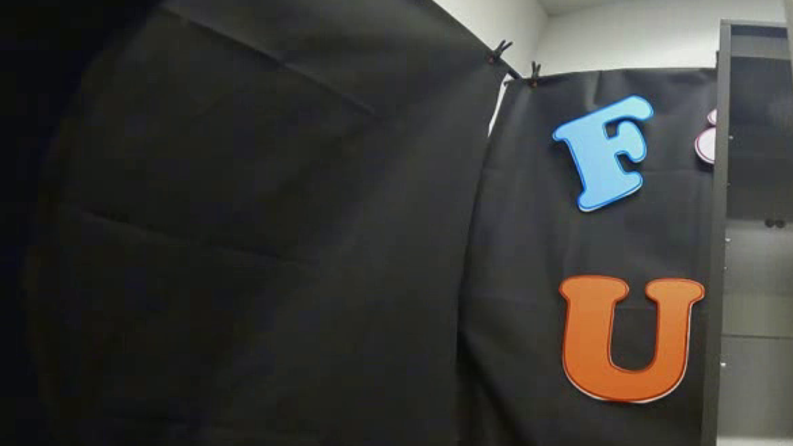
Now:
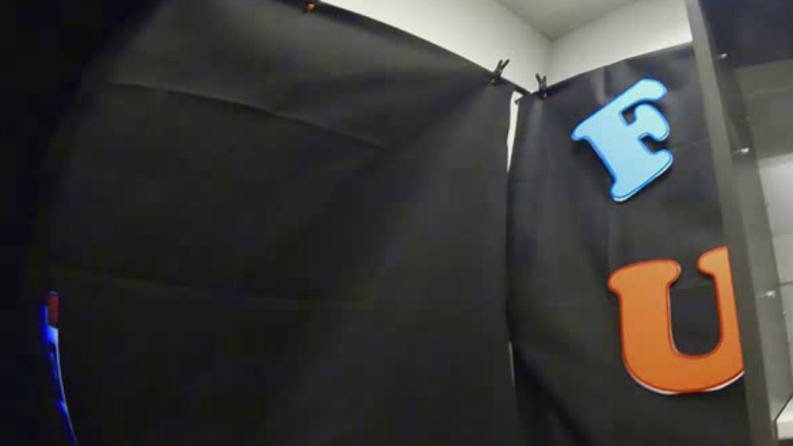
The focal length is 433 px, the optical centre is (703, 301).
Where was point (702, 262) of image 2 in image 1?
[650, 288]
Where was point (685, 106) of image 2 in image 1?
[666, 133]
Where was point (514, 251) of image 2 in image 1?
[474, 237]
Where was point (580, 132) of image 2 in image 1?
[561, 133]
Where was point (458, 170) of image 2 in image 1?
[440, 148]
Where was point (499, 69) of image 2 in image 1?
[500, 50]
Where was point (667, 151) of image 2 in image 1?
[639, 173]
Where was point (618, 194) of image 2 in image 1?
[585, 204]
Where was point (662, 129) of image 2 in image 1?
[639, 151]
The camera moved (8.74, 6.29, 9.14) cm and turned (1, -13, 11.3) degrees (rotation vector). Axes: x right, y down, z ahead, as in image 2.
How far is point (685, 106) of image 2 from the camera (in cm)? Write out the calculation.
Same point in image 1: (666, 133)
Lens distortion: too large to triangulate
Depth by eye ≈ 88.2 cm
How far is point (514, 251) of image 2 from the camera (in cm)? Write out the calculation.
Same point in image 1: (474, 237)
Lens distortion: too large to triangulate
Depth by eye ≈ 89.4 cm
